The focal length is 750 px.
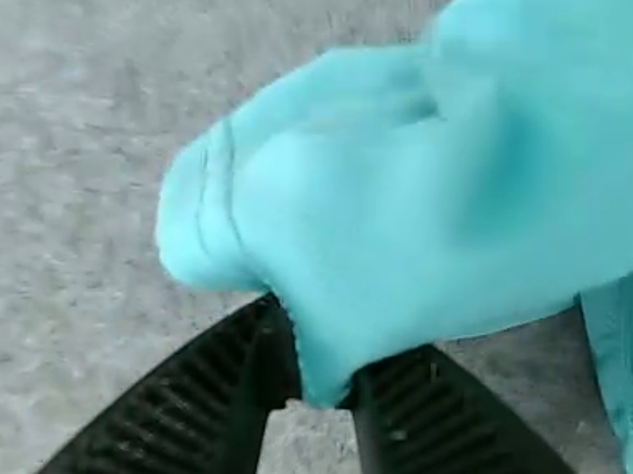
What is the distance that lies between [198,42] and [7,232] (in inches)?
3.52

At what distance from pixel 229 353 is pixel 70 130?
16.7 centimetres

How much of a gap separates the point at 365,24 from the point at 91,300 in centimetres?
13.3

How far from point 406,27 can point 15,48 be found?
0.13 m

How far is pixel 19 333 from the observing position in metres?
0.25

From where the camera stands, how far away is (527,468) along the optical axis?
90mm

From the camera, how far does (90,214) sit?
254 mm

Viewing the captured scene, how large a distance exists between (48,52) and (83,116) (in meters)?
0.03

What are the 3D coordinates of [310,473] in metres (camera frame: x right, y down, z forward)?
(-0.002, 0.078, 0.257)

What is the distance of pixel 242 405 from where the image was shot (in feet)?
0.35

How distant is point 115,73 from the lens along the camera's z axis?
0.840 feet

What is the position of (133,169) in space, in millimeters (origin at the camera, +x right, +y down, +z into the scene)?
(-62, -23, 256)

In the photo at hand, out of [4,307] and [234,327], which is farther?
[4,307]

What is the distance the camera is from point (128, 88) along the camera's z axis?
25.6 centimetres

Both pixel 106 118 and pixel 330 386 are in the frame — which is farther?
pixel 106 118

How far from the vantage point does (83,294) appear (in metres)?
0.25

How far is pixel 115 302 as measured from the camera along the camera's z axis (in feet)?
0.83

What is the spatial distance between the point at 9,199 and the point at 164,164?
0.05 meters

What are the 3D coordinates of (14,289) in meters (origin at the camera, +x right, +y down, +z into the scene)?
(-0.099, 0.017, 0.252)

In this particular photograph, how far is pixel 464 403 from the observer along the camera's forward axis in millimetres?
102
